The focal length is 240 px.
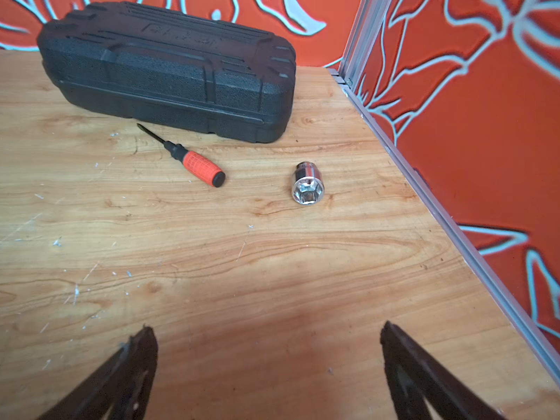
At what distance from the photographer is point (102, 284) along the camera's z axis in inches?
6.06

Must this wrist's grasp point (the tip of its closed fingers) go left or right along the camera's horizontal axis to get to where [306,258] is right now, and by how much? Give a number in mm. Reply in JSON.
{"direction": "right", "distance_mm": 26}

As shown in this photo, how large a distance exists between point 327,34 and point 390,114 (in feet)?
0.585

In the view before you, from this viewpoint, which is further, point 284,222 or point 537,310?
point 537,310

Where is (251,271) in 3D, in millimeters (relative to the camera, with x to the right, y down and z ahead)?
(-23, 43, 179)

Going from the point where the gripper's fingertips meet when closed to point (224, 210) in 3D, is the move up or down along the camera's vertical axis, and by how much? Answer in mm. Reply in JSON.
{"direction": "up", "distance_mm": 48}

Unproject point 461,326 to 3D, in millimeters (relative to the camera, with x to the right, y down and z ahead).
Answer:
(136, 82, 185)

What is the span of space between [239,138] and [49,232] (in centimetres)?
17.8

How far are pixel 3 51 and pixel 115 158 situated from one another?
0.857 ft

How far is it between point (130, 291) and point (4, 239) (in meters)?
0.099

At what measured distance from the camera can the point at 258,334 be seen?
0.155 m

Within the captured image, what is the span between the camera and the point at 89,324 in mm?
140

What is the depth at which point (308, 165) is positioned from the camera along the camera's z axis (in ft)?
0.723

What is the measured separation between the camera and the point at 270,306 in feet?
0.547

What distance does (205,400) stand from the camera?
13.1 centimetres

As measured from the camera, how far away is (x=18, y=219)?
16.7cm

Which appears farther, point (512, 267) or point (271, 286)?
point (512, 267)

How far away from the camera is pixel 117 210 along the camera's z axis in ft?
0.613

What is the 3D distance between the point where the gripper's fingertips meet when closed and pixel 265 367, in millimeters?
65

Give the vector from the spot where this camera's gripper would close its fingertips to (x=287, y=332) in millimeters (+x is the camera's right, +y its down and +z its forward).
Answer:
(10, 28, 63)

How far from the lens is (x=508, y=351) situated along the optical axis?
18.1 centimetres

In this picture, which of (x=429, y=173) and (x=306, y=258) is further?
(x=429, y=173)

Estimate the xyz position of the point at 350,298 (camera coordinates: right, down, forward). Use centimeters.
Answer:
(5.2, 6.2, 18.1)

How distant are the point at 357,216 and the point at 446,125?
200 mm

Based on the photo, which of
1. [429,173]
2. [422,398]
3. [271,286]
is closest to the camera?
[422,398]

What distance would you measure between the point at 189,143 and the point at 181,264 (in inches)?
5.16

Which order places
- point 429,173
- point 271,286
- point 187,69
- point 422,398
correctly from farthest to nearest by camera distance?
point 429,173
point 187,69
point 271,286
point 422,398
